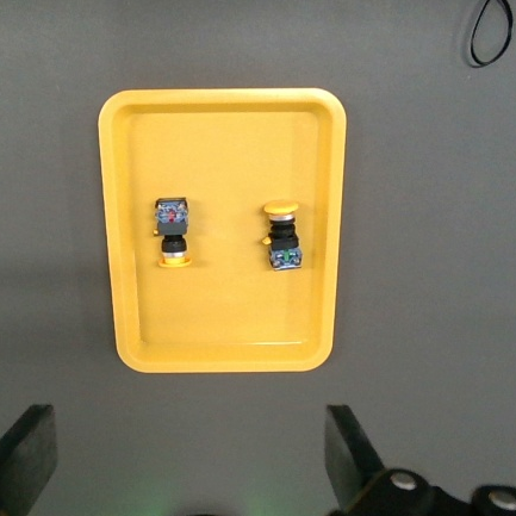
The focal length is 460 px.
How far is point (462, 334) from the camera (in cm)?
58.3
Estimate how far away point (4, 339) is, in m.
0.59
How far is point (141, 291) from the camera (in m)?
0.57
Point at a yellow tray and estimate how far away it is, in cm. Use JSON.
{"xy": [234, 150], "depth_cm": 52.3}
